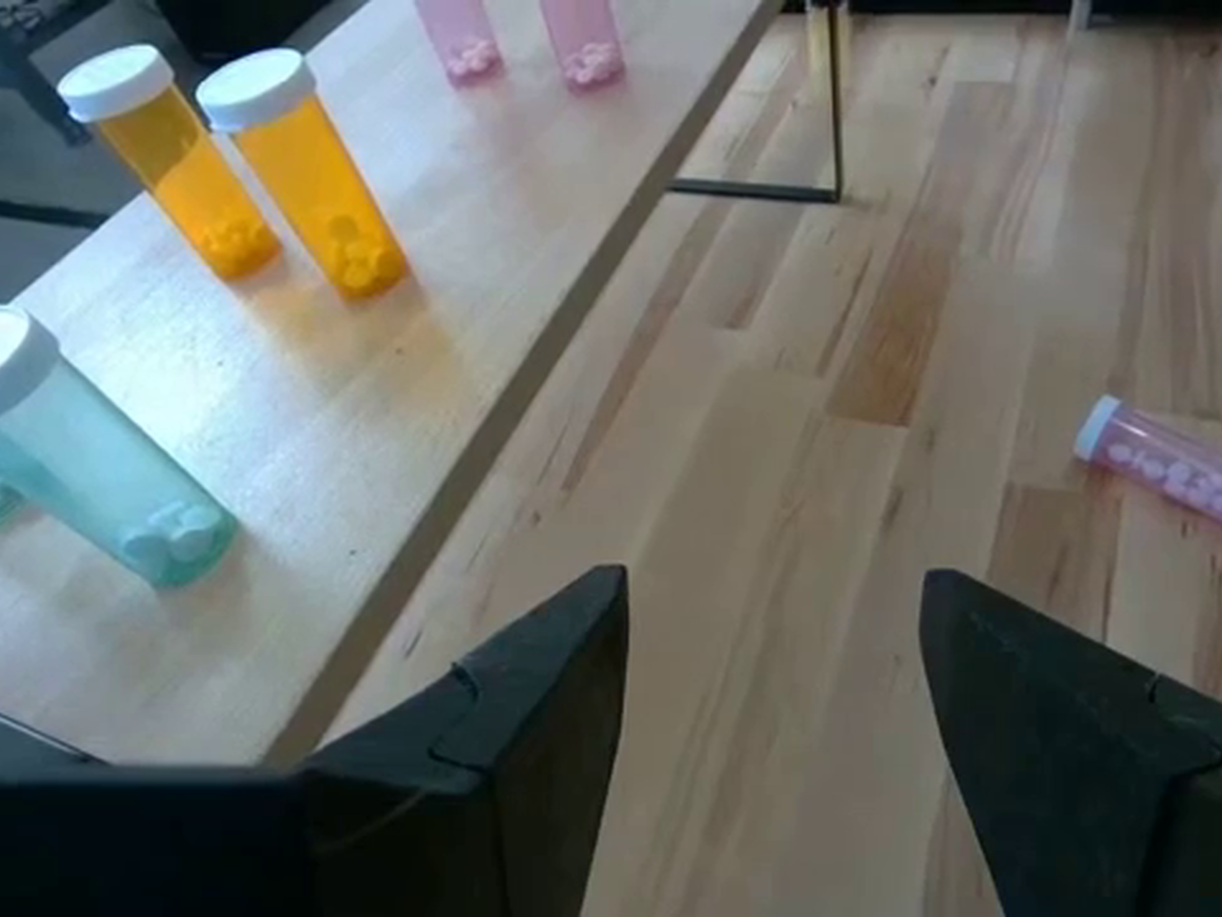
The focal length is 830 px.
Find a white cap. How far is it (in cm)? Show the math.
Location: (118, 77)
Edge pixels: (68, 106), (163, 58)
Span in the image = √((163 - 68)² + (106 - 58)²) = 106 px
Actual span ≈ 2.6 cm
Depth = focal length · actual span / span in the image = 830 · 2.6 / 106 = 20.4 cm
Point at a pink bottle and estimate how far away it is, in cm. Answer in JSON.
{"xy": [1126, 441], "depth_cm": 32.1}
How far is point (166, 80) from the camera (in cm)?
21.5
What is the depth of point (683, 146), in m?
0.270
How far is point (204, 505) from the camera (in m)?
0.184
